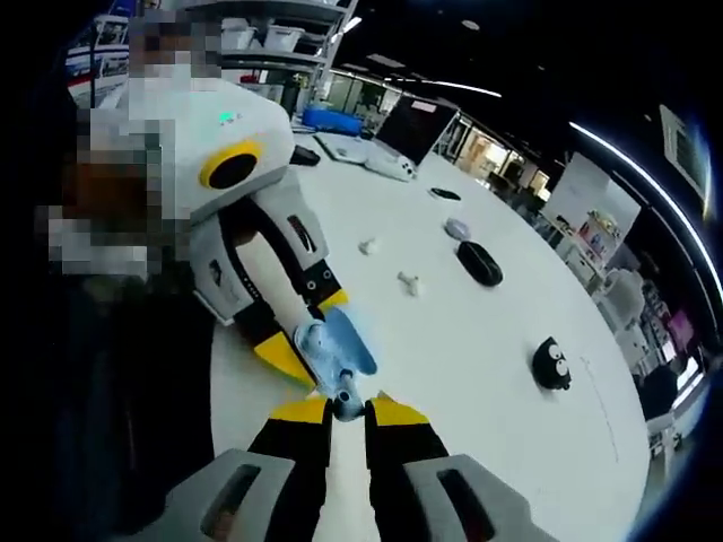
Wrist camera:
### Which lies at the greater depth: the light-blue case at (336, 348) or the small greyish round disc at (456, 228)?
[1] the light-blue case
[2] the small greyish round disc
[2] the small greyish round disc

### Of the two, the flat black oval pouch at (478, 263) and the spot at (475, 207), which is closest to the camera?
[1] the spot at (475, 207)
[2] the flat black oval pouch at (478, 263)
[2] the flat black oval pouch at (478, 263)

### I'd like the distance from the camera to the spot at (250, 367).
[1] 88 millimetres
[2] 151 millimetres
[2] 151 millimetres

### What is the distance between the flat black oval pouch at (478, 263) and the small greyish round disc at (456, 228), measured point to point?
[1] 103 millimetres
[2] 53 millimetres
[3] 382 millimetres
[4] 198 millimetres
[1] 103 millimetres

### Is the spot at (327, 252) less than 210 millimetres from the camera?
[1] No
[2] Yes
[2] Yes

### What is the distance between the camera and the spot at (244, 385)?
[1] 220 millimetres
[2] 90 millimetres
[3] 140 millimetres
[3] 140 millimetres

